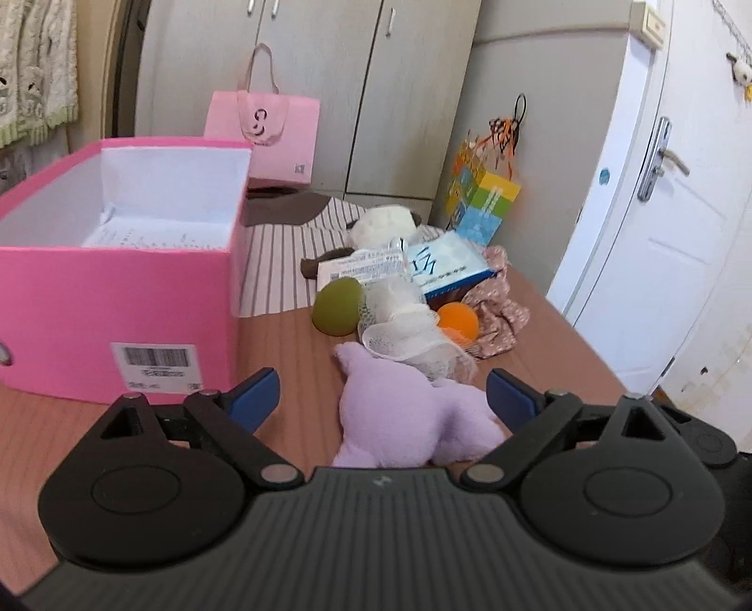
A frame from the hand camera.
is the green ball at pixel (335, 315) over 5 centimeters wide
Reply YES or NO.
NO
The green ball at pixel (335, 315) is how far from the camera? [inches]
Approximately 10.7 inches
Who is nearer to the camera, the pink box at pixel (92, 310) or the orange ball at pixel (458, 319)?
The pink box
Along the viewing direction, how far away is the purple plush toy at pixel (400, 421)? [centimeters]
Approximately 18.1 centimeters
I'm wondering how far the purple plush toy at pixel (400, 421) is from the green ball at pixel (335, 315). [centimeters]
Approximately 11.3 centimeters
